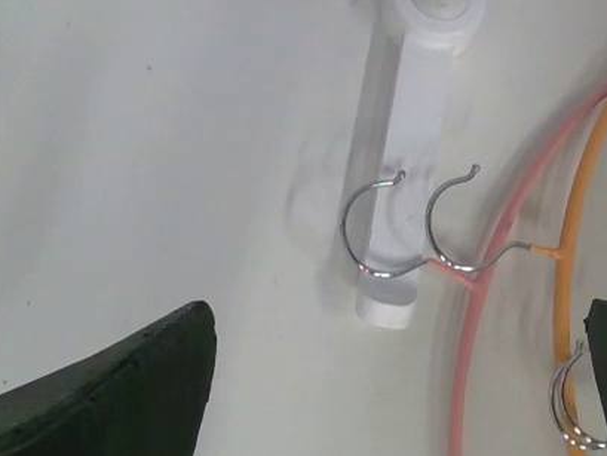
How far back from the lens is the point at (x=582, y=241)? Answer in cm. Number only.
35.0
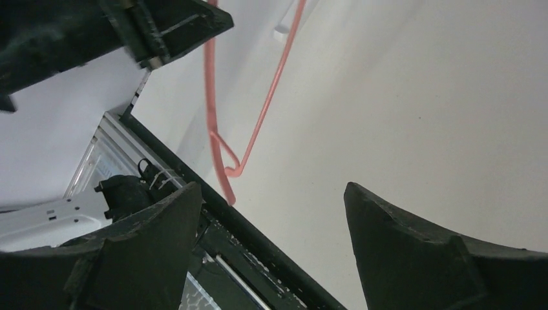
How far back from the lens is the point at (x=474, y=68)? Answer in cm. Number only.
36.4
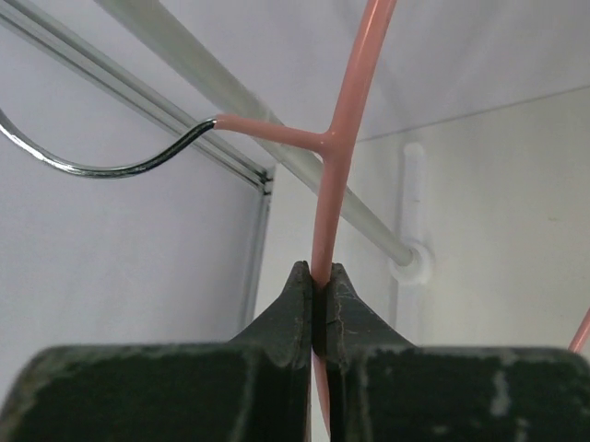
How far back from the lens is the point at (x=375, y=290)? Answer in cm. Number only.
55.8
